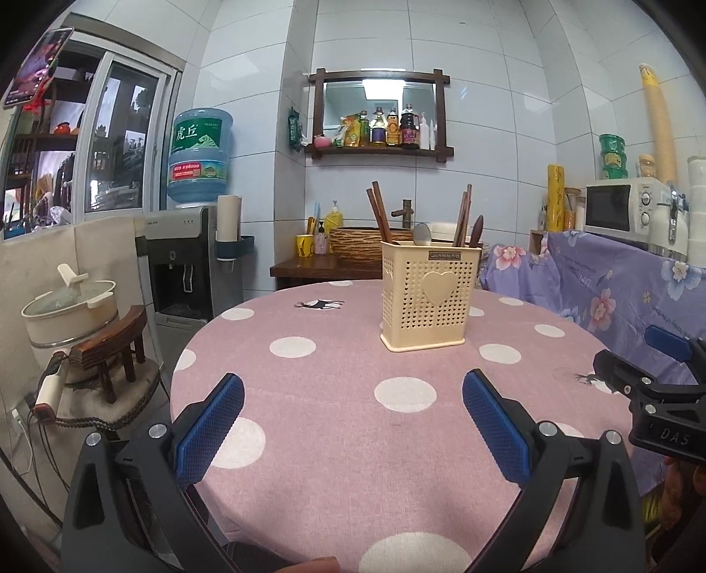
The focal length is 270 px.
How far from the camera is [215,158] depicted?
828mm

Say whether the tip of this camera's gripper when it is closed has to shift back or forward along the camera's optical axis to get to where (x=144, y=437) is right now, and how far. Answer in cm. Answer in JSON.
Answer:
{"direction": "back", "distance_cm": 7.5}

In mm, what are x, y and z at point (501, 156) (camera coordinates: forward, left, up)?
(1172, -807, 760)

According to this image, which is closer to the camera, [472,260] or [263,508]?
[263,508]

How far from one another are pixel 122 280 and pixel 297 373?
2.951 feet

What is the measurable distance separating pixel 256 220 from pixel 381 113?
2.716 ft

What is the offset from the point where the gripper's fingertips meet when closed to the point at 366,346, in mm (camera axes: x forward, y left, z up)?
(270, -20, -41)

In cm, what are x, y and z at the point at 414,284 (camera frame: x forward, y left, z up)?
(35.6, -8.2, 1.5)

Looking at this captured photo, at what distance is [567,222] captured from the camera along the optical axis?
1.00 metres

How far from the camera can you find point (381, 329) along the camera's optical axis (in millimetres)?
463

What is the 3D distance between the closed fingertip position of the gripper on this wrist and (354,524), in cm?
11.9

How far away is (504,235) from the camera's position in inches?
51.00

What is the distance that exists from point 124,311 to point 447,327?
1.06 metres

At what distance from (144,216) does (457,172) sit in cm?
147.3

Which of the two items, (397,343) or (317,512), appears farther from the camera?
(397,343)

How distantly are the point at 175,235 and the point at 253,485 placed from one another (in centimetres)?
91.5

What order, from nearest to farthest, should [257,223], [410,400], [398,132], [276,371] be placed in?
[410,400] < [276,371] < [257,223] < [398,132]

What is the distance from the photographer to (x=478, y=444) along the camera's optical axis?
0.661 ft

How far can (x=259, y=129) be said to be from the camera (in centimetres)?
92.6

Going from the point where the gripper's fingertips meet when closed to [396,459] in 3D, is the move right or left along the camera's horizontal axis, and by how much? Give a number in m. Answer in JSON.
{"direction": "right", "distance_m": 0.036}

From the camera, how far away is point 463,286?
0.38m

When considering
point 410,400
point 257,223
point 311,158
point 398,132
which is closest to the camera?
point 410,400

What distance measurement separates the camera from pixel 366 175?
1306 millimetres

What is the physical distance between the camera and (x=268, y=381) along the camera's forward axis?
30.3cm

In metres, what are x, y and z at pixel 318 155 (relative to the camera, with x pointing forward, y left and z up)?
(1.279, 0.186, 0.739)

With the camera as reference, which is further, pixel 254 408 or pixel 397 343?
pixel 397 343

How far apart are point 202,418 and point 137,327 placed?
0.52m
